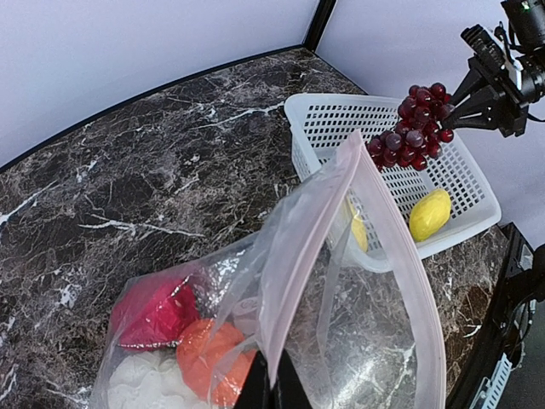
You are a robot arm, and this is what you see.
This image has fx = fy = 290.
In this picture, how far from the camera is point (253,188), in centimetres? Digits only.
42.0
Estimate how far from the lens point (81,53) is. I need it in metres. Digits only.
0.339
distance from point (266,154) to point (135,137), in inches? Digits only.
8.3
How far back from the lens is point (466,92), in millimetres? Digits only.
266
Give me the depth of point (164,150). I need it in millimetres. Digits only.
418
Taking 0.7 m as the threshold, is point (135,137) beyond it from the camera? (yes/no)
No
